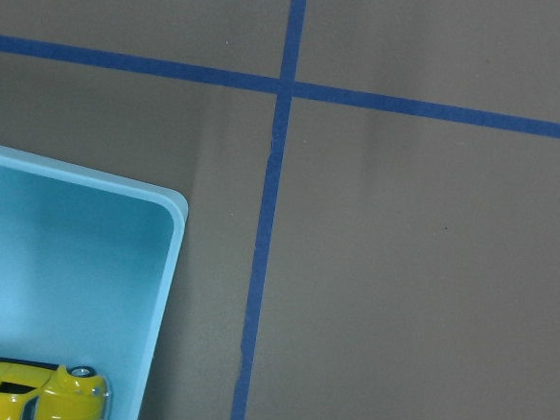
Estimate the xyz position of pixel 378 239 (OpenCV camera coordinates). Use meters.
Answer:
(0.069, 0.020, 0.311)

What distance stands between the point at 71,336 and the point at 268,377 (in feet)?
0.452

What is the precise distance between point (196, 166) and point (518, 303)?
0.251 meters

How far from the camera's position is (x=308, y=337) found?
31.7 cm

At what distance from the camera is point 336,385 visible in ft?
1.059

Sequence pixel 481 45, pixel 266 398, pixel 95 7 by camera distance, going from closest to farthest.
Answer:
pixel 95 7
pixel 481 45
pixel 266 398

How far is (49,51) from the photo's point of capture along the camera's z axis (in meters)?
0.277

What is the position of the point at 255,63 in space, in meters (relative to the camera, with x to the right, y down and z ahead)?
(-0.016, -0.096, 0.288)

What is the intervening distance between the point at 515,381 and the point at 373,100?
0.233 meters

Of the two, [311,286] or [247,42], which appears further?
[311,286]

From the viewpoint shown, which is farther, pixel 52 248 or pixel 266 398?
pixel 266 398

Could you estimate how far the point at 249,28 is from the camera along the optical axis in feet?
0.935

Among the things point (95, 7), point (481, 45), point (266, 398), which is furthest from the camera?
point (266, 398)

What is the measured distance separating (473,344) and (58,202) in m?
0.306

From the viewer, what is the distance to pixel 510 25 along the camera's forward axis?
29.8 centimetres

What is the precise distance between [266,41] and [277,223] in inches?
4.77

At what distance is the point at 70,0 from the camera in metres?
0.274

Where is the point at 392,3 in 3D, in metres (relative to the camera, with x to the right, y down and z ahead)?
(0.074, -0.136, 0.290)

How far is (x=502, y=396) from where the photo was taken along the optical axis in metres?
0.335

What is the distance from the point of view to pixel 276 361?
31.7cm

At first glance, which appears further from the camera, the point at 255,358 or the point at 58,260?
the point at 255,358

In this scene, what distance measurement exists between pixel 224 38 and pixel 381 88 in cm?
10.9

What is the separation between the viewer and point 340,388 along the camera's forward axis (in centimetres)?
32.4
